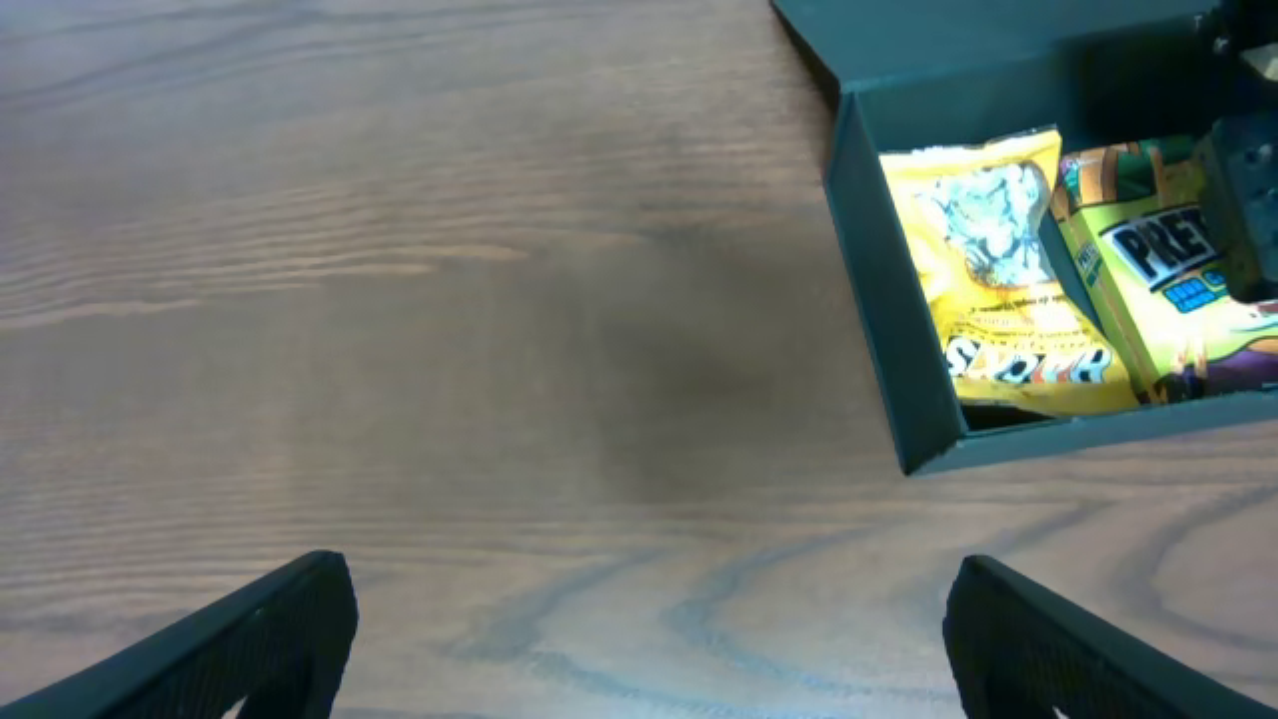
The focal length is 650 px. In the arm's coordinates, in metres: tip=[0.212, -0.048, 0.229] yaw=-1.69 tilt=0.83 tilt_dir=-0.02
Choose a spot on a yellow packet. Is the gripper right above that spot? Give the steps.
Yellow packet: at (1031, 360)
Spot straight below the gripper: (694, 604)
Gap right in the image ≈ 0.163 m
Gap up in the image ≈ 0.108 m
Image right, in the arm's axes = (cos(yaw), sin(yaw)) = (cos(-1.69), sin(-1.69)) = (-0.119, -0.993)
Image up, in the arm's axes = (-sin(yaw), cos(yaw)) = (0.993, -0.119)
Move = gap right · image right + gap up · image up = 0.163 · (-0.119, -0.993) + 0.108 · (0.993, -0.119) = (0.088, -0.175) m
New position = tip + move = (0.212, -0.048) + (0.088, -0.175) = (0.300, -0.223) m
Length of the move = √(0.088² + (-0.175)²) = 0.196 m
Lined up (within 0.02 m)? 0.196 ≥ 0.02, so no
